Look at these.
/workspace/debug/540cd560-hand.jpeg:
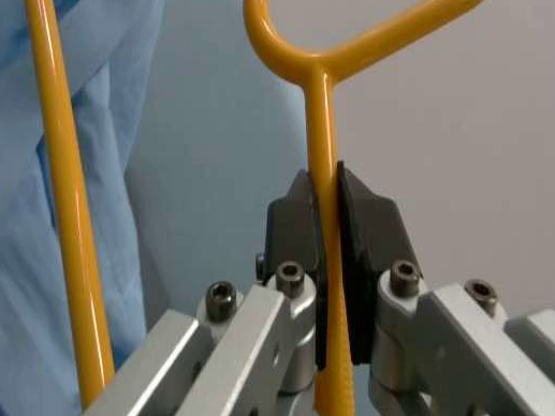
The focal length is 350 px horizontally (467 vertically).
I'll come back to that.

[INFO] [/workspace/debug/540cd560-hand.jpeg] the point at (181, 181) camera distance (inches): 27.9
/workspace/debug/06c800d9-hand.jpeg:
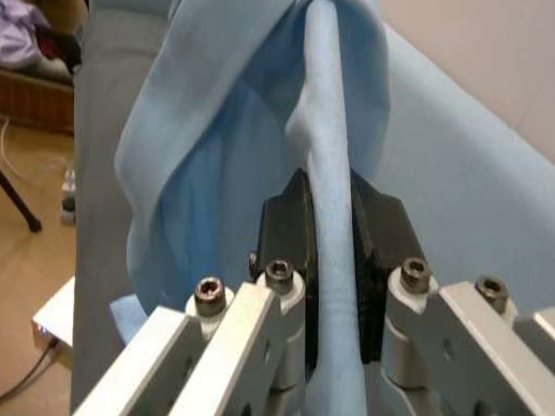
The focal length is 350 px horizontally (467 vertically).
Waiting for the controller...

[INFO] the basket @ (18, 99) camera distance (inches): 49.6
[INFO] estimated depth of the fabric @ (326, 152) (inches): 4.8
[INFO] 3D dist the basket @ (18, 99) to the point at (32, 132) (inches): 4.1
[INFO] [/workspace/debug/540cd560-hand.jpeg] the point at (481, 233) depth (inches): 26.6
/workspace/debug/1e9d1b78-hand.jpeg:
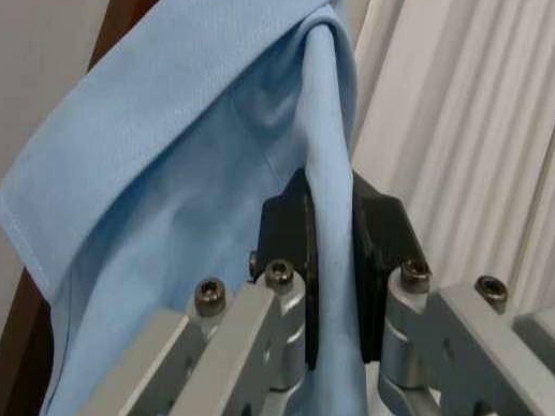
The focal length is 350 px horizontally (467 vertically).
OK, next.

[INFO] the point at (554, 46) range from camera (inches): 17.3
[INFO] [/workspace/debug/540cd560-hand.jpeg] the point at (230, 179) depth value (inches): 27.4
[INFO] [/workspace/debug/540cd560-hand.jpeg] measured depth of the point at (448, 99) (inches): 27.6
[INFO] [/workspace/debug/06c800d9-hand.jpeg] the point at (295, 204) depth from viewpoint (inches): 4.7
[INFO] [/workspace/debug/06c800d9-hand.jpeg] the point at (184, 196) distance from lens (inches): 6.9
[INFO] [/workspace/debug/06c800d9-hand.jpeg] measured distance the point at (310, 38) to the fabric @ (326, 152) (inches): 1.5
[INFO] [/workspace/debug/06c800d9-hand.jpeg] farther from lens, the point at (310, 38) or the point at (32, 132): point at (32, 132)
